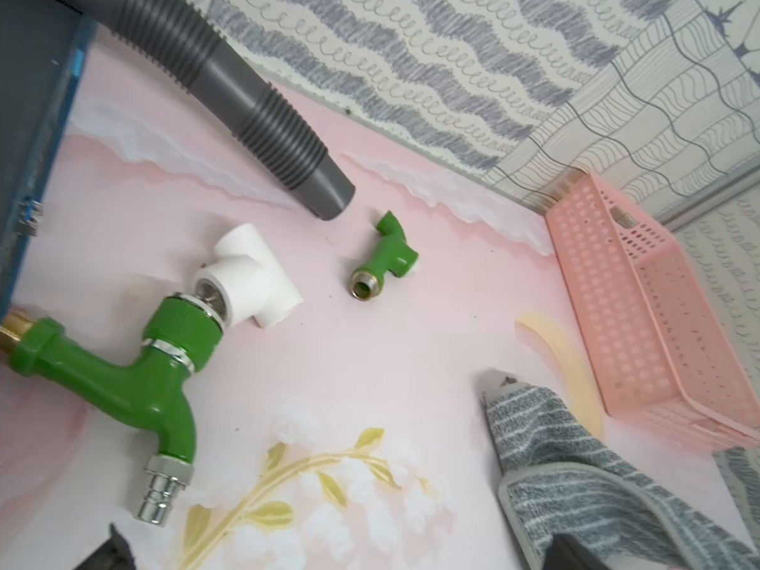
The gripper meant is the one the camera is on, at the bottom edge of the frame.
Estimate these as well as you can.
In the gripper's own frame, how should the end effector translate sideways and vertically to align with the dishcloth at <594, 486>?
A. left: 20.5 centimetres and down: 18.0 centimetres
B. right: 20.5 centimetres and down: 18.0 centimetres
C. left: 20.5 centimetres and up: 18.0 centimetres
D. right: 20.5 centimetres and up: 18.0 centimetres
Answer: B
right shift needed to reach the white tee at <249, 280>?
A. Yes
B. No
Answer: B
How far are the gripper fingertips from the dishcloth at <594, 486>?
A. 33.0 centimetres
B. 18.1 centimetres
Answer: A
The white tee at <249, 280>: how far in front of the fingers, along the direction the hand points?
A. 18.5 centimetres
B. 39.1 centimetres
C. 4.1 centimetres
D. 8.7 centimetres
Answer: A
